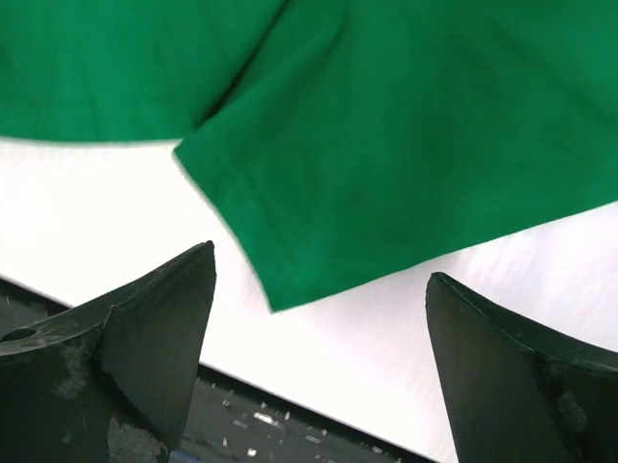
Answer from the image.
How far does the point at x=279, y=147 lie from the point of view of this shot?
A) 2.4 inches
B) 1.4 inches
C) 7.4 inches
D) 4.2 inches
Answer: C
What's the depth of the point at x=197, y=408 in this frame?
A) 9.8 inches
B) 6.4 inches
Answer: A
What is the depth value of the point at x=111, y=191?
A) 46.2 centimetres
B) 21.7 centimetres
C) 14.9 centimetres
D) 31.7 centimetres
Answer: B
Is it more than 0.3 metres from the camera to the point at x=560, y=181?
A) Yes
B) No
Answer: B
